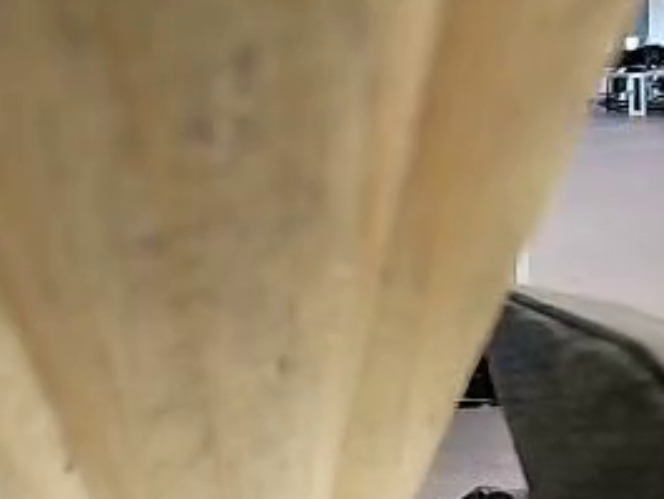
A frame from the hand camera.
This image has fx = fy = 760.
- camera-to-spot at (58, 209) distance: 2.3 inches.
- line length the spot at (274, 134) to the spot at (108, 81): 0.5 inches.
- sensor-to-spot at (276, 146) distance: 2.4 inches.
- the spot at (16, 146) to the spot at (276, 146) dist: 0.8 inches.
- distance camera to the spot at (234, 1): 2.2 inches.
